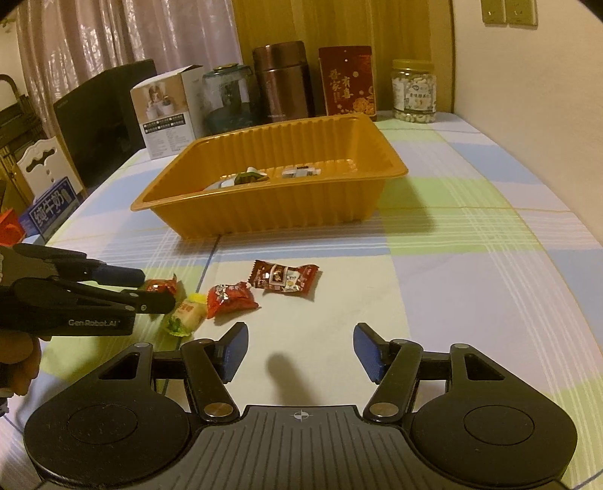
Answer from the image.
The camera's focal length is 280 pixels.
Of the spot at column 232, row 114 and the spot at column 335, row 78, the spot at column 232, row 114 is lower.
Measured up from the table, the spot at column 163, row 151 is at 1.5 centimeters.
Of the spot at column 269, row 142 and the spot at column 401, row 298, the spot at column 401, row 298 is lower.
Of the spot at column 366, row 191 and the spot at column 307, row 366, the spot at column 307, row 366 is lower.
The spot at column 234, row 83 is 12.1 centimeters above the table.
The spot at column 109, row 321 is 6.1 centimeters above the table.
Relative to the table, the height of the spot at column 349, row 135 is 3.6 centimeters.
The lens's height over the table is 16.8 centimeters.
